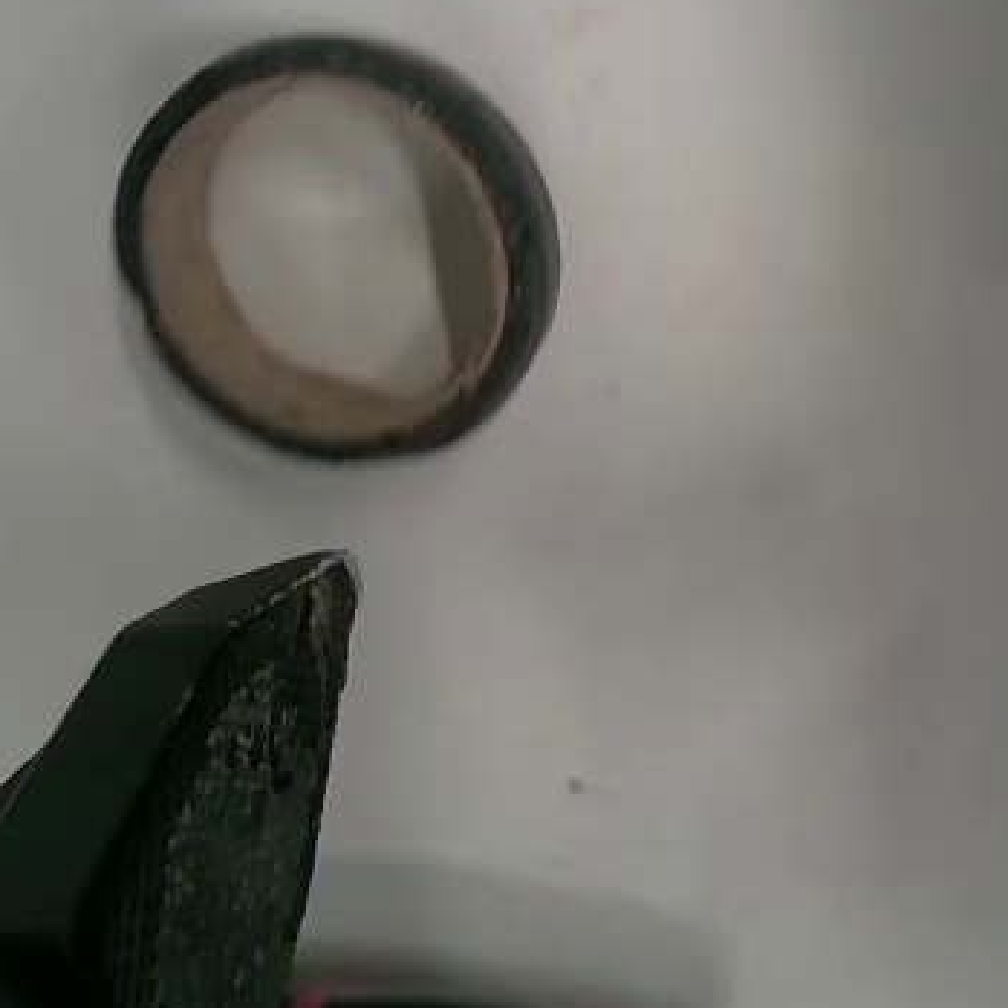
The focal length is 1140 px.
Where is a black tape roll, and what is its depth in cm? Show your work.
Position in the image: (304, 411)
Endpoints: (116, 246), (555, 246)
Apparent size = 555 - 116 = 439 px
Actual size ≈ 4.0 cm
Distance from the camera = focal length * actual size / apparent size = 1140 * 4.0 / 439 = 10.4 cm
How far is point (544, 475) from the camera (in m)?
0.111
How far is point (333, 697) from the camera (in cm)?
10.0
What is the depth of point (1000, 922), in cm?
11.9
